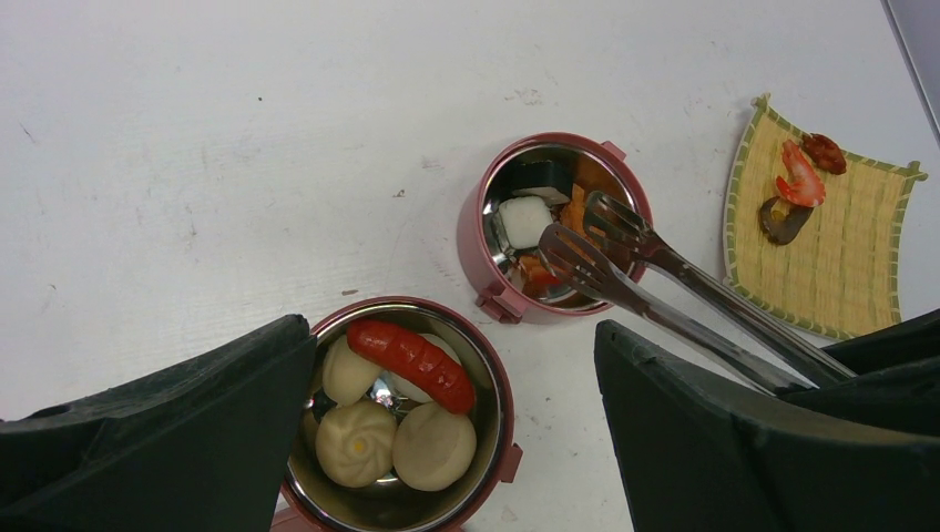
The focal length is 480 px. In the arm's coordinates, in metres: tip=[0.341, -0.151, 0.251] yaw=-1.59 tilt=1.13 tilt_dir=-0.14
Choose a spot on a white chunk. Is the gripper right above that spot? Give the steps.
White chunk: pixel (523, 211)
Spot straight below the gripper: (398, 354)
Error right in the picture ≈ 0.101 m
Error up in the picture ≈ 0.120 m
Picture right, in the arm's axes = (cos(yaw), sin(yaw)) = (cos(-1.59), sin(-1.59)) = (-0.019, -1.000)
Picture up, in the arm's axes = (-sin(yaw), cos(yaw)) = (1.000, -0.019)
Move = error right * picture right + error up * picture up = 0.101 * (-0.019, -1.000) + 0.120 * (1.000, -0.019) = (0.118, -0.103) m
Goal = tip + move = (0.341, -0.151) + (0.118, -0.103) = (0.459, -0.254) m
Distance to move = sqrt(0.118^2 + (-0.103)^2) = 0.157 m
Lined up (within 0.02 m)? 0.157 >= 0.02, so no
